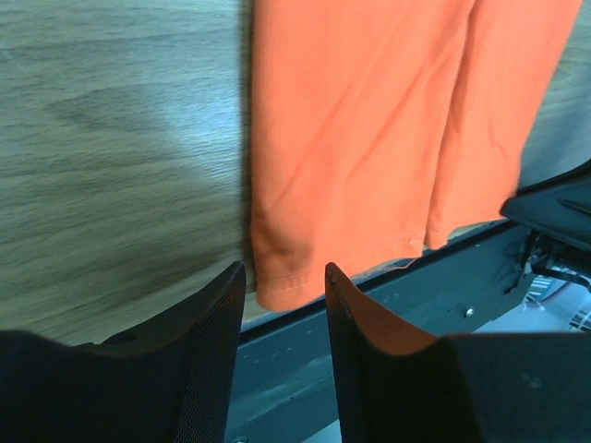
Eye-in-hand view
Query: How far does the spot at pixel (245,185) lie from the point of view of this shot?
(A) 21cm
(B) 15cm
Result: (B)
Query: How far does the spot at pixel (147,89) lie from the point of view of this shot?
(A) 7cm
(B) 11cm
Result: (B)
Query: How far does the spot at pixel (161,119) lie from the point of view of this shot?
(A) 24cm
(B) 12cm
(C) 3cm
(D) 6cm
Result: (B)
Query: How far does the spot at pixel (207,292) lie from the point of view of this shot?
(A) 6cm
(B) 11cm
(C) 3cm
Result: (B)
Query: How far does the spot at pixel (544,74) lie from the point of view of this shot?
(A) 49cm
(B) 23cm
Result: (B)
